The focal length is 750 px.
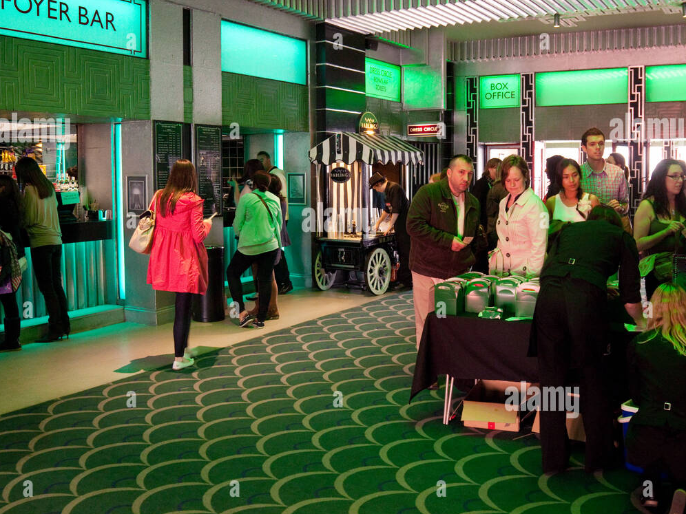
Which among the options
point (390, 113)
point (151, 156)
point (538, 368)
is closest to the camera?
point (538, 368)

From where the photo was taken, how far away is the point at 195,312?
8057 millimetres

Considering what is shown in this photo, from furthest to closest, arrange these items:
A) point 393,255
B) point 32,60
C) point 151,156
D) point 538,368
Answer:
point 393,255 > point 151,156 > point 32,60 > point 538,368

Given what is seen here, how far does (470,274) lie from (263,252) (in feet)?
10.5

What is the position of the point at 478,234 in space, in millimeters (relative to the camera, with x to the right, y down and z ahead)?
(1016, -171, 5614)

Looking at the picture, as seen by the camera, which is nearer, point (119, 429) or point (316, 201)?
point (119, 429)

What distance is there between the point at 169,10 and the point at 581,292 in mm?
5961

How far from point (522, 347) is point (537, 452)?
0.60m

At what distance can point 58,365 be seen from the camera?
20.3 feet

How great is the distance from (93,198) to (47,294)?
1.59m

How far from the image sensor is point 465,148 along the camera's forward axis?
15174mm

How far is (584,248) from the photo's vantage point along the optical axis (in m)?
3.71

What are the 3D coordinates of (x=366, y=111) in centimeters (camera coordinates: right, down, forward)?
(36, -227, 1165)

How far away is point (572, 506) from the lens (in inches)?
139

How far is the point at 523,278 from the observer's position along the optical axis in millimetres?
4659

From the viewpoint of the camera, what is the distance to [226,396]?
17.4 ft

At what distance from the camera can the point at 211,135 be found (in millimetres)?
8625

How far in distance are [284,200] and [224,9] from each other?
94.0 inches

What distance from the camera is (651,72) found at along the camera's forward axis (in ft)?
44.6

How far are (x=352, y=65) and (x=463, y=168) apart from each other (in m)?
6.27

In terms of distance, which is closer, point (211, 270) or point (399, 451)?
point (399, 451)

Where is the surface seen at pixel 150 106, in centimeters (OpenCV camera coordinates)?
(-202, -158, 782)

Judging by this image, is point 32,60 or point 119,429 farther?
point 32,60
